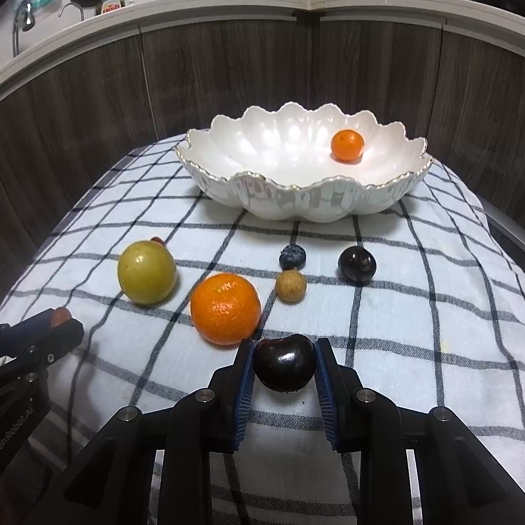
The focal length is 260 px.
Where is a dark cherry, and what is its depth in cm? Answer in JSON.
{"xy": [284, 365], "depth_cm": 10.6}
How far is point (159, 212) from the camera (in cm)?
27.1
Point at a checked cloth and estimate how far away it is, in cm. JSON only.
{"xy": [446, 324], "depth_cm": 16.4}
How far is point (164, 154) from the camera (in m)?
0.386
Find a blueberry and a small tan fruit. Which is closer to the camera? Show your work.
Blueberry: at (293, 257), depth ≈ 20.1 cm
Small tan fruit: at (291, 282), depth ≈ 17.5 cm
Comparison: 17.5 < 20.1
Closer to the camera: small tan fruit
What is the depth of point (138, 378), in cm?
14.2
